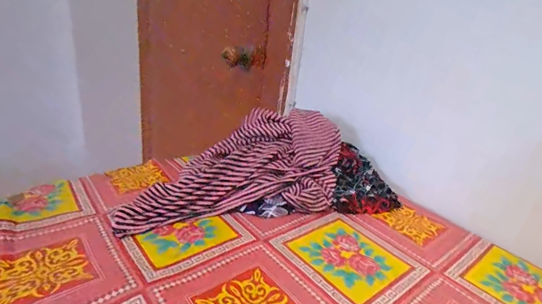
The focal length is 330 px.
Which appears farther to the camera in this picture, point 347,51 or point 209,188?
point 347,51

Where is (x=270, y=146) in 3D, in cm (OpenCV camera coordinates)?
(0.0, -0.8, 52.4)

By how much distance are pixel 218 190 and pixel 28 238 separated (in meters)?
0.23

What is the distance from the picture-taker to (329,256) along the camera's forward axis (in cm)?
41.1

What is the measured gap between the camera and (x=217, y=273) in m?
0.37

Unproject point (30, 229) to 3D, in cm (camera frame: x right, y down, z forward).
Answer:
(-29.1, 9.4, 39.9)

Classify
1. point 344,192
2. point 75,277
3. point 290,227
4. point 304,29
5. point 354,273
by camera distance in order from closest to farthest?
point 75,277 → point 354,273 → point 290,227 → point 344,192 → point 304,29

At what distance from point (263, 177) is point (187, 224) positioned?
12.4 cm

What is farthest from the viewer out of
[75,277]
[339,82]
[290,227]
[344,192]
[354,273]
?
[339,82]

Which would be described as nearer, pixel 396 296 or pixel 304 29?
pixel 396 296

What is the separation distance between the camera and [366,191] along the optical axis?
1.744ft

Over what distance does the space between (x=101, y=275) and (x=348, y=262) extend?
278 millimetres

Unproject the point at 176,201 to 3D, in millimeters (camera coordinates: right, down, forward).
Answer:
(-128, 67, 448)

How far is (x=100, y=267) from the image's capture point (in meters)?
0.36

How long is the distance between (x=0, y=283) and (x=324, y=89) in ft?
2.16

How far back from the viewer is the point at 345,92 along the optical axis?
79.3 cm

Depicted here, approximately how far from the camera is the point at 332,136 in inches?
22.81

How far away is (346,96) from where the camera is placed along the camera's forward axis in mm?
797

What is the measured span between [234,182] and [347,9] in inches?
18.47

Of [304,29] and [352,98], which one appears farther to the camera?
[352,98]

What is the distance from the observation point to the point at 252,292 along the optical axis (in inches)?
13.57

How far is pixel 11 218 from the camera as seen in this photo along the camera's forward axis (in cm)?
39.9

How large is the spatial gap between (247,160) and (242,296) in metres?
0.21
